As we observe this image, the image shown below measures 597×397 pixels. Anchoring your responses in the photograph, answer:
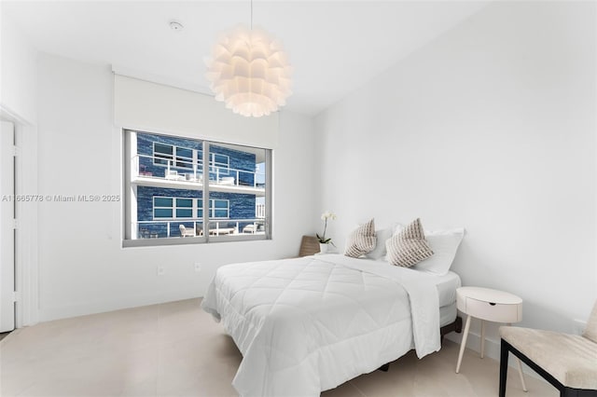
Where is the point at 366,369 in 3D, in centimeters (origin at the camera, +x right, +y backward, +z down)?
(40, -154, 102)

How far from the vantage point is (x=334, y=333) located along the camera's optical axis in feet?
4.74

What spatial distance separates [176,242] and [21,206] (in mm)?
1495

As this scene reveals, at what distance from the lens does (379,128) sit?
124 inches

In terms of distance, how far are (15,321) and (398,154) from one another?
13.9ft

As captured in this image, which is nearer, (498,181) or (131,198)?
(498,181)

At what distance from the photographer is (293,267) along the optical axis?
7.43 ft

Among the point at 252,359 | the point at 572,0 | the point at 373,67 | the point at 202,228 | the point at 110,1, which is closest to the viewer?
the point at 252,359

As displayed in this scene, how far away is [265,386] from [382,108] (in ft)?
9.74

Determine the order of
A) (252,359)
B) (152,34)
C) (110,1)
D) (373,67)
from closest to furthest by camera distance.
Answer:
(252,359)
(110,1)
(152,34)
(373,67)

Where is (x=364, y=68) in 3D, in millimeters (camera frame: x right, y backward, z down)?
(774, -3039, -1531)

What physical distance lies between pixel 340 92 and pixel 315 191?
158cm

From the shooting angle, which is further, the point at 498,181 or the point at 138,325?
the point at 138,325

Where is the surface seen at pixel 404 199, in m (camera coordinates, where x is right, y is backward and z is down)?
(1.15, -2.81, 0.02)

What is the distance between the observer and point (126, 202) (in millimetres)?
3123

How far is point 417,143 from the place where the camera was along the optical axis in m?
2.69

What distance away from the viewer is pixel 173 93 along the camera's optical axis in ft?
10.7

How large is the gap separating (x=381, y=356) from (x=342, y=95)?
10.7ft

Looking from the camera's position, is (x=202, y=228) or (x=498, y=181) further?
(x=202, y=228)

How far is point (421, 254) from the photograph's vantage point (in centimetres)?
223

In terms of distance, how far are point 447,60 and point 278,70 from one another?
177cm

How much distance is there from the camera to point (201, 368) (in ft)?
6.09

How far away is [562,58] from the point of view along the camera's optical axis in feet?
5.68
